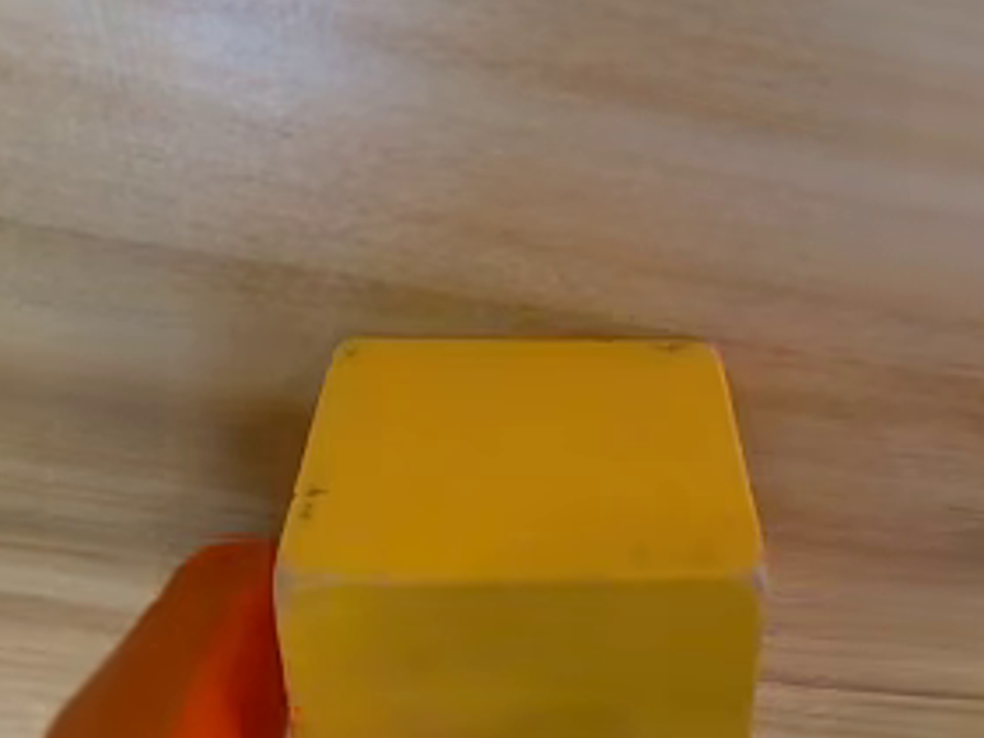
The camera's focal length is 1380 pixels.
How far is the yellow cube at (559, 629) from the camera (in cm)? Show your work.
Real size ≈ 3.8 cm
Edges: (278, 629), (761, 629)
Size in pixels = 761 - 278 = 483 px
Depth = focal length × real size / size in pixels = 1380 × 3.8 / 483 = 10.9 cm
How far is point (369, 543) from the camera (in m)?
0.11
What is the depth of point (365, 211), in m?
0.13
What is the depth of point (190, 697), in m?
0.11
